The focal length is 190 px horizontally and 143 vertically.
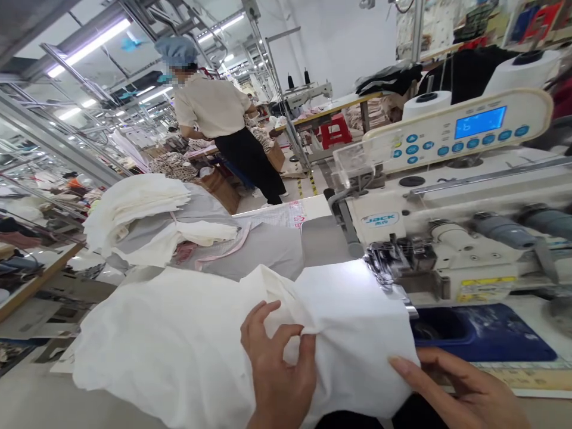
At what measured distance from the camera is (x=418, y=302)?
25.7 cm

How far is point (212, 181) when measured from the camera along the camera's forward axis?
5.889 feet

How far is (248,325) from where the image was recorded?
0.799 ft

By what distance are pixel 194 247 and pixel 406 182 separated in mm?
622

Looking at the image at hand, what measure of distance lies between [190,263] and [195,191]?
0.975 ft

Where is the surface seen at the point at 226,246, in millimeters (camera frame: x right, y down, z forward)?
(-180, 126, 554)

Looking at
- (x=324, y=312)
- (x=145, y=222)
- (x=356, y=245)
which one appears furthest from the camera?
(x=145, y=222)

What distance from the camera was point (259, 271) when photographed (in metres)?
0.403

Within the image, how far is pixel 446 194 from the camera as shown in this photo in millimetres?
192

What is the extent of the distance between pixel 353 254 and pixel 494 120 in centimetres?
21.9

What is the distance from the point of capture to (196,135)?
1268mm

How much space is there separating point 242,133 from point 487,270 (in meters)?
1.560

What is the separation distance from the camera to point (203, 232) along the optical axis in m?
0.508

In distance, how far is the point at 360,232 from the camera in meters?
0.199

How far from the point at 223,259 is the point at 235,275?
0.307 ft

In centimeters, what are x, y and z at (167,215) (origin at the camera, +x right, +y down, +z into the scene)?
(-32.3, 0.4, 49.6)

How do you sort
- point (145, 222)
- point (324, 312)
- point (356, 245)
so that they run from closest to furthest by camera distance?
point (356, 245) → point (324, 312) → point (145, 222)

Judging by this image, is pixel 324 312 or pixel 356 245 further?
pixel 324 312

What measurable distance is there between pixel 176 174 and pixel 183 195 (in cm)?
146.9

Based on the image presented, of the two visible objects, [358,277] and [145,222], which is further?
[145,222]

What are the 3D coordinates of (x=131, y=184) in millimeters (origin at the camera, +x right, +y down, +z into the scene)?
(-403, -104, 471)

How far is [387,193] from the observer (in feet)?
0.584
